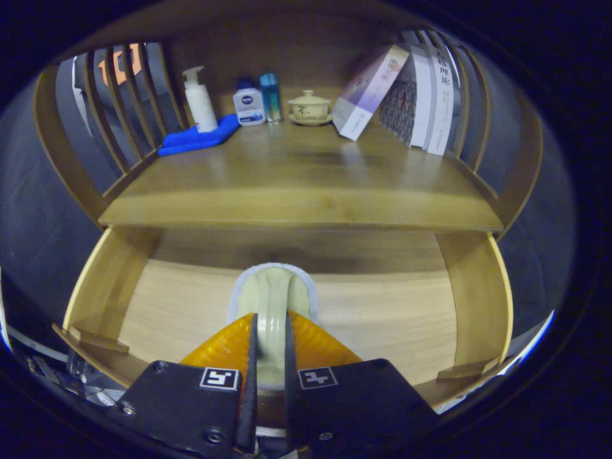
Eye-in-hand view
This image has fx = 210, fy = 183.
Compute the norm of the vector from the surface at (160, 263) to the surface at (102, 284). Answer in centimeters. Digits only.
11.5
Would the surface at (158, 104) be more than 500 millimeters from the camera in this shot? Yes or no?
No
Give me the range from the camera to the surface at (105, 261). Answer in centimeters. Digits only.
17.0
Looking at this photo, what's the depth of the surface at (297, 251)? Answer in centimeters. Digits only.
29.8
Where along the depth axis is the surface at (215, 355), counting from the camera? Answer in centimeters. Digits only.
7.5
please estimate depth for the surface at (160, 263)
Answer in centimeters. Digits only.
26.7
